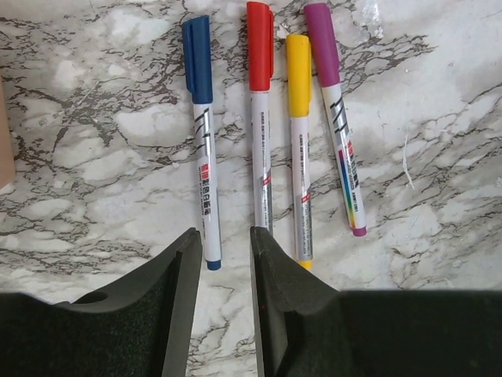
Question: Scanning the image column by column from right to left, which do you reach first, the white pen at (298, 47) or the blue cap at (197, 49)?
Answer: the white pen

Question: If this image were projected onto a thin translucent screen, which side of the blue cap at (197, 49) would the white pen at (298, 47) seem to be on, right or left, to someone standing beside the projector?
Answer: right

